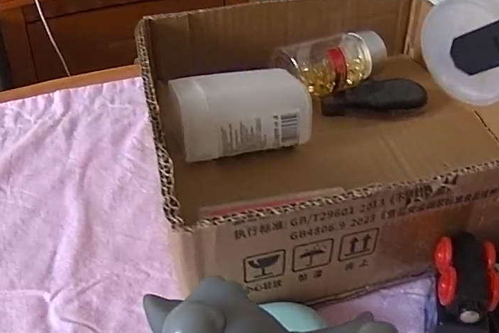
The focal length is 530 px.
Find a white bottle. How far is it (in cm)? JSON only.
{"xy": [244, 110], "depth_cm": 31.5}
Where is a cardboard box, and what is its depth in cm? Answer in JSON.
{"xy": [350, 212], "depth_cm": 23.6}
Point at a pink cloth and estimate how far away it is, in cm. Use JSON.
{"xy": [48, 231], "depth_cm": 32.1}
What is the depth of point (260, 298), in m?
0.263
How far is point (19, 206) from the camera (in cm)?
33.5
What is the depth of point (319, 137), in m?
0.356
